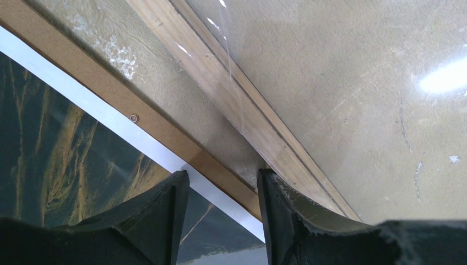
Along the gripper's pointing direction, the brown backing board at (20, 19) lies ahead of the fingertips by 43 mm.
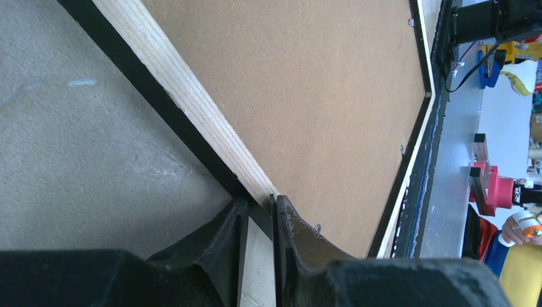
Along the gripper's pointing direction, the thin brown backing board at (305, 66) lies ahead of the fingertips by 86 mm.
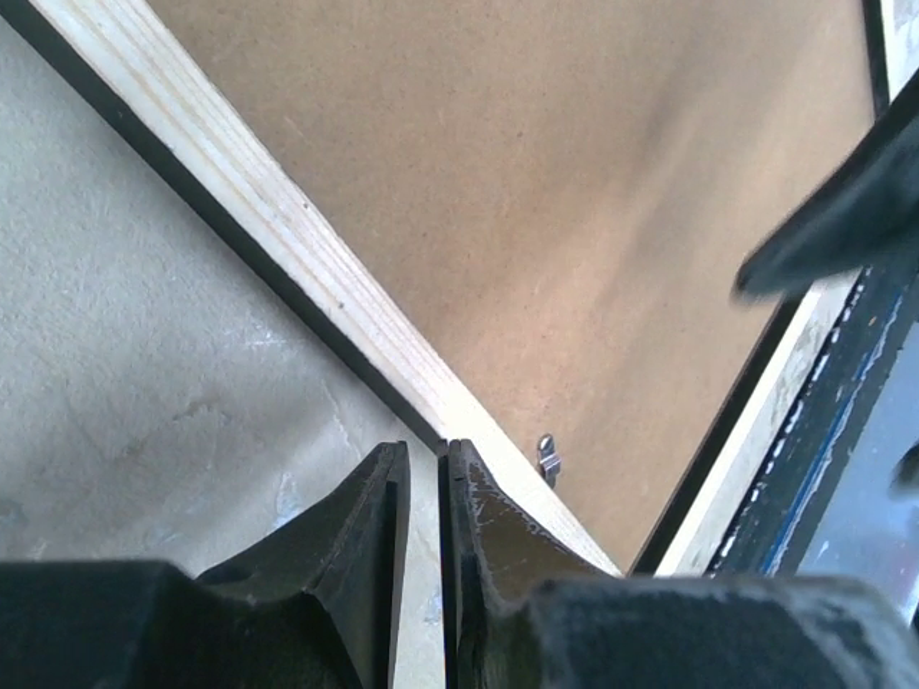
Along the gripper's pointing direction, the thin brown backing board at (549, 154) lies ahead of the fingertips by 92 mm.
